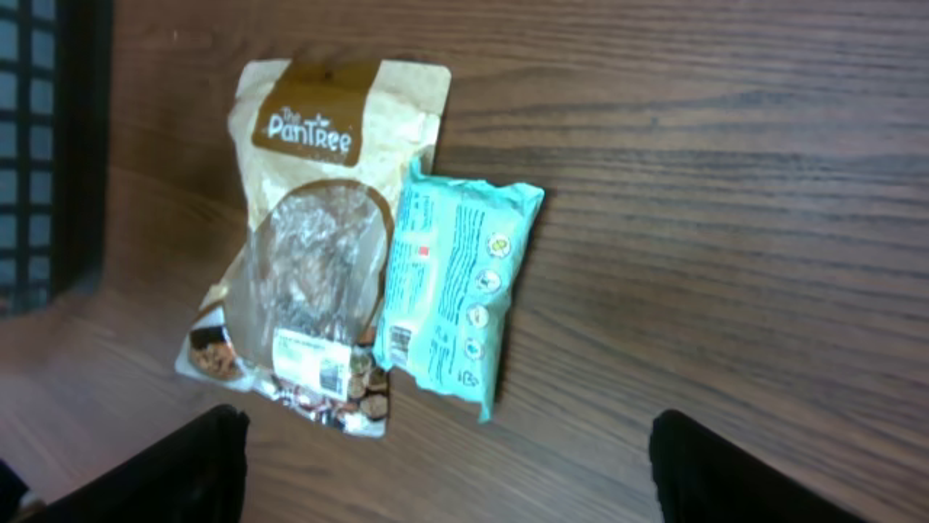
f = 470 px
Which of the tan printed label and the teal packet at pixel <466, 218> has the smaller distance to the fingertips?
teal packet
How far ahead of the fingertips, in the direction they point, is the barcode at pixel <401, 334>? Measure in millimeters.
154
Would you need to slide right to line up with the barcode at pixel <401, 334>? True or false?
False.
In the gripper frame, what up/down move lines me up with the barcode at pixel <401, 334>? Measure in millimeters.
down by 79
